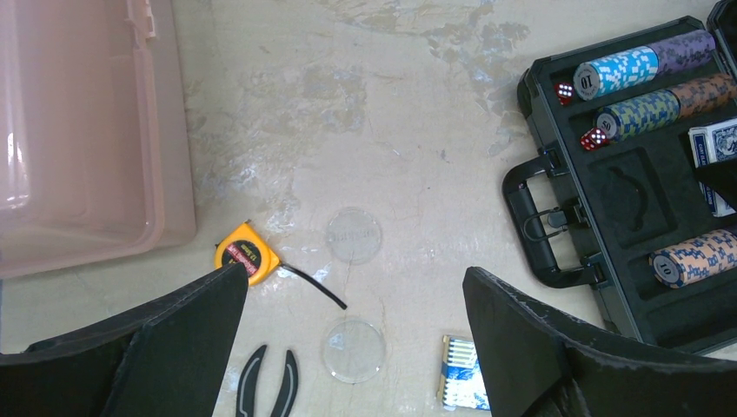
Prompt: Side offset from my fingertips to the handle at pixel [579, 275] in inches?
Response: Right: 8.6 inches.

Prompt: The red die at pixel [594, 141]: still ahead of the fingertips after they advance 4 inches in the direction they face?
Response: Yes.

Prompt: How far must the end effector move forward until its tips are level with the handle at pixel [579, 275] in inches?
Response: ~4.9 inches.

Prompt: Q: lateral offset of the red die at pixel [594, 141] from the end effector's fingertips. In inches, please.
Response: Right: 9.4 inches.

